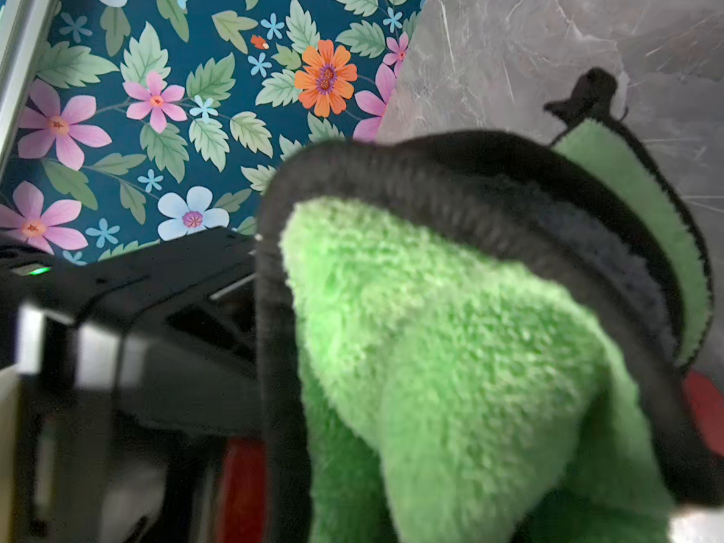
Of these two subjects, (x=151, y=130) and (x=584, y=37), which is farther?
(x=151, y=130)

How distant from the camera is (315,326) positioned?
70 mm

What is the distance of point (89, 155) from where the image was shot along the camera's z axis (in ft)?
1.886

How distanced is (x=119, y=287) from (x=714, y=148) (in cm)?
28.8

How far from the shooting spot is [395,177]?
0.202 feet

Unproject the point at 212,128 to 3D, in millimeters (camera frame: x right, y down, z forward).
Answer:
(-201, -190, 604)

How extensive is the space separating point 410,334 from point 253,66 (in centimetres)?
61.5

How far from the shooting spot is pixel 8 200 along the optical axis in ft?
1.870

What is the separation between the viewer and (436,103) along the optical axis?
47.1 centimetres

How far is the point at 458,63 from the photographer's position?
1.467 feet

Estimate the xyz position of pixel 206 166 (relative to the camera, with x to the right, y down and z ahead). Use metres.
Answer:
(-0.214, -0.143, 0.624)

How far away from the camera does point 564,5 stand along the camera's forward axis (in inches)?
12.68

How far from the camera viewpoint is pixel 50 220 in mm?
593

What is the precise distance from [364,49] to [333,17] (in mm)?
61

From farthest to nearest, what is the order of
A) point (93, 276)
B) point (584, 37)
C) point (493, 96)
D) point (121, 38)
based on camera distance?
point (121, 38) → point (493, 96) → point (584, 37) → point (93, 276)

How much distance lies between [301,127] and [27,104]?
310 millimetres

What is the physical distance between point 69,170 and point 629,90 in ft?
2.078

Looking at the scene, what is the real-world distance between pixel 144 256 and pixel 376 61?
59.9 cm

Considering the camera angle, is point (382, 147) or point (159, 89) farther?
point (159, 89)

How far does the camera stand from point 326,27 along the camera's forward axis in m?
0.594

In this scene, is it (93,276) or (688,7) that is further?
(688,7)

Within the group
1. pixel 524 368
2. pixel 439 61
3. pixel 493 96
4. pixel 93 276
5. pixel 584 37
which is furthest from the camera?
pixel 439 61

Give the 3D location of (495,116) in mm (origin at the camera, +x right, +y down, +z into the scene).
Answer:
(132, -142, 375)
